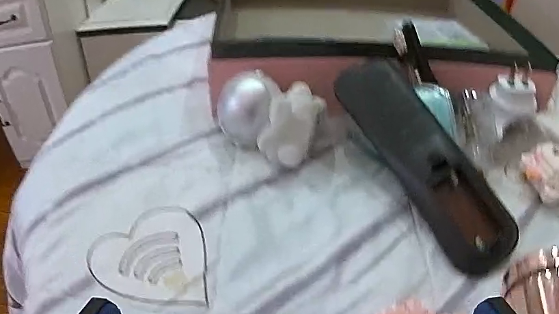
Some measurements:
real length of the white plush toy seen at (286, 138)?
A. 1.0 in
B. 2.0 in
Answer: B.
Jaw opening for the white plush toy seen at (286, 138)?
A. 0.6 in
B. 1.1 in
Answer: B.
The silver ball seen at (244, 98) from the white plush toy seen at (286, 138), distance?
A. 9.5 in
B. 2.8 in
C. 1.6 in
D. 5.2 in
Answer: C.
